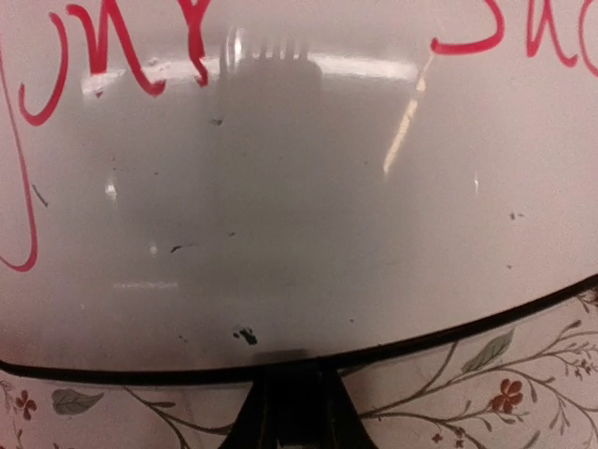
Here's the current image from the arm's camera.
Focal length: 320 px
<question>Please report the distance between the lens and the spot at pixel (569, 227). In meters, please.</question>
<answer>0.076 m</answer>
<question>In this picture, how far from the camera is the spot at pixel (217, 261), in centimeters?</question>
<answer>7.0 cm</answer>
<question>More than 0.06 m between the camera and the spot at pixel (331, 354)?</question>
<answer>yes</answer>
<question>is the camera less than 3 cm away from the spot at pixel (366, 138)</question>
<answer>no</answer>
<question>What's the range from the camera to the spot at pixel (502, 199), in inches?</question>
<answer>2.7 in</answer>
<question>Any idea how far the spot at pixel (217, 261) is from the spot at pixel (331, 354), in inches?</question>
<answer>1.6 in</answer>
